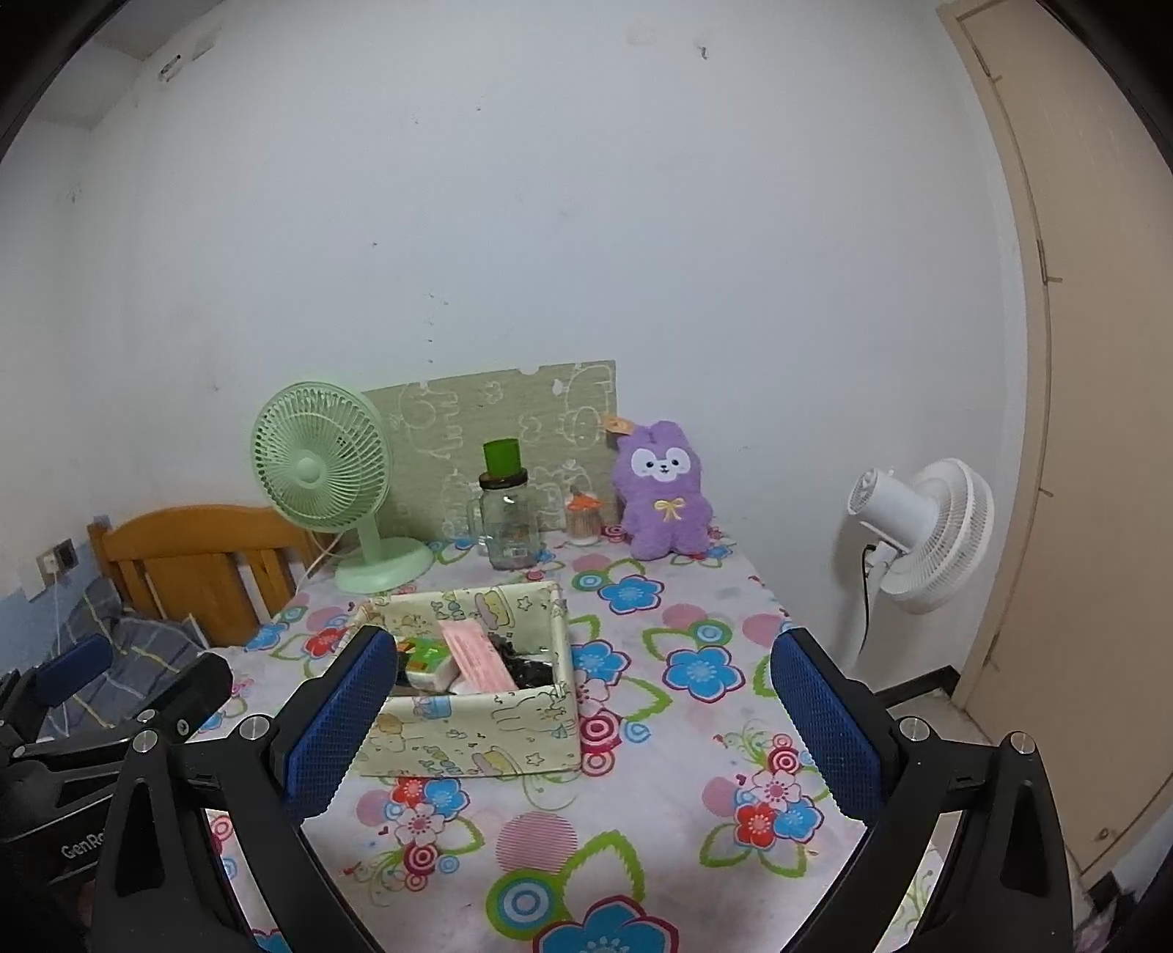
Which is farther from the spot the photo was taken from, the purple plush bunny or the green fan?
the purple plush bunny
